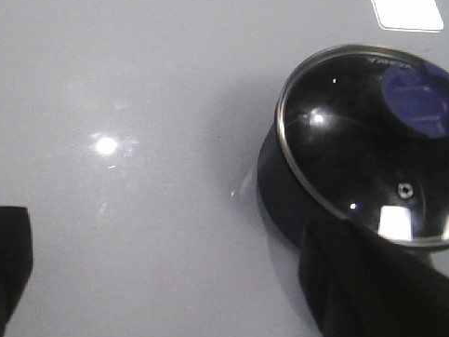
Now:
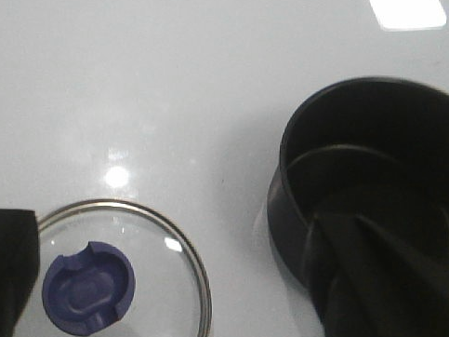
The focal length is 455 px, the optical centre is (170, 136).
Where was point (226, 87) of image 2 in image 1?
[226, 54]
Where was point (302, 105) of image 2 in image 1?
[297, 70]
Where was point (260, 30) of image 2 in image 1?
[263, 3]
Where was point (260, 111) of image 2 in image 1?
[257, 78]
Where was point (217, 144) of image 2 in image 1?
[215, 104]
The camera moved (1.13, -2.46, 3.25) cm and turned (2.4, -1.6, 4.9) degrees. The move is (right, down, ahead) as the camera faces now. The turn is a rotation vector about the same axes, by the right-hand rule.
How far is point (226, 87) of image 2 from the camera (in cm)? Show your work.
Same point in image 1: (226, 54)
Lens distortion: small
Without the rotation = (226, 54) rotated by (-2.4, 1.6, -4.9) degrees = (232, 68)
Shift in y = 68 - 87 = -19 px
Pixels from centre = 68 - 136 = -68 px
Depth = (focal length * move down - pixels from centre * move ahead) / shift = (455 * (-2.46) - (-68) * 3.25) / (-19) = (-1119.3 - (-221)) / (-19) = -898.3 / (-19) = 47.3 cm
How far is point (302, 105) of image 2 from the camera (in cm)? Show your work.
Same point in image 1: (297, 70)
Lens distortion: small
Without the rotation = (297, 70) rotated by (-2.4, 1.6, -4.9) degrees = (305, 78)
Shift in y = 78 - 105 = -27 px
Pixels from centre = 78 - 136 = -58 px
Depth = (focal length * move down - pixels from centre * move ahead) / shift = (455 * (-2.46) - (-58) * 3.25) / (-27) = (-1119.3 - (-188.5)) / (-27) = -930.8 / (-27) = 34.5 cm
